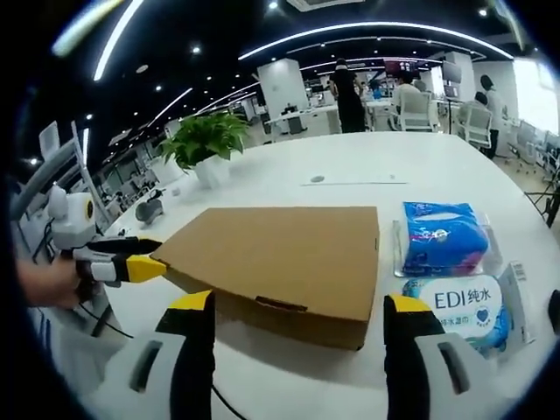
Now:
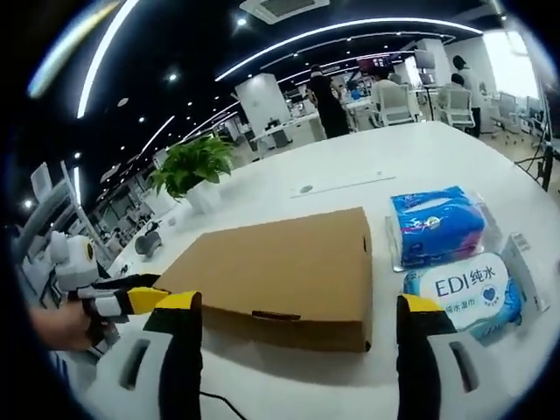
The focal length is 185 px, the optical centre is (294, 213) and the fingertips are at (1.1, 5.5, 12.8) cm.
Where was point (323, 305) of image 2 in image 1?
[330, 299]
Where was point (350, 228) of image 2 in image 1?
[363, 226]
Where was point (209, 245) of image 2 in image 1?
[214, 221]
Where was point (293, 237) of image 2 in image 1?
[305, 226]
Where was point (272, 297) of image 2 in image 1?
[278, 283]
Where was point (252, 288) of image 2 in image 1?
[258, 272]
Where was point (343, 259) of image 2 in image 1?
[354, 256]
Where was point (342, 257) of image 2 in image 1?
[353, 254]
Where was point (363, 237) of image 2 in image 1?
[375, 238]
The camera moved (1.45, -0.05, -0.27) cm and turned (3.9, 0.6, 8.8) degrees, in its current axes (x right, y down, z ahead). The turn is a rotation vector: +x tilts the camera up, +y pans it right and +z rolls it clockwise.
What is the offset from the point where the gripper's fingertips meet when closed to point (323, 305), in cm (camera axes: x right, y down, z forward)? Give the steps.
Match in image 1: (330, 299)
Lens distortion: too large to triangulate
Depth ≈ 12.2 cm
Right of the camera ≈ 2.1 cm
Down from the camera ≈ 6.8 cm
From the fingertips = (right, down, depth) - fingertips = (2.1, 6.8, 12.2) - (1.1, 5.5, 12.8) = (1.0, 1.3, -0.6) cm
Between the fingers? maybe
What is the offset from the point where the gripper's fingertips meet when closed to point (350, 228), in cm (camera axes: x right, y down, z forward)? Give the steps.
Match in image 1: (363, 226)
Lens distortion: too large to triangulate
Depth ≈ 19.2 cm
Right of the camera ≈ 6.0 cm
Down from the camera ≈ 1.6 cm
From the fingertips = (right, down, depth) - fingertips = (6.0, 1.6, 19.2) - (1.1, 5.5, 12.8) = (4.9, -3.9, 6.4) cm
Between the fingers? no
